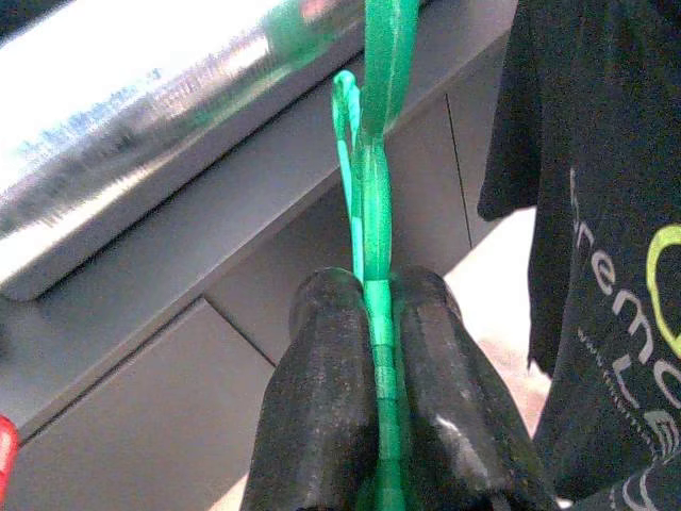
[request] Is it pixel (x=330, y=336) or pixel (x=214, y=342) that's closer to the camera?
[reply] pixel (x=330, y=336)
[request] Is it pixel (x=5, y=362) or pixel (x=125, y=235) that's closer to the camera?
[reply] pixel (x=5, y=362)
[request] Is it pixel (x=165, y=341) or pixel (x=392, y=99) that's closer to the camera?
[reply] pixel (x=392, y=99)
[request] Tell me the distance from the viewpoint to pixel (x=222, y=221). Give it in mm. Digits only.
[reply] 474
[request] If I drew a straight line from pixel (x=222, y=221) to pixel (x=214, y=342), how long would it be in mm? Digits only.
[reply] 131
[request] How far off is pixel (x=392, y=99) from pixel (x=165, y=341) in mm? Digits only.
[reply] 418
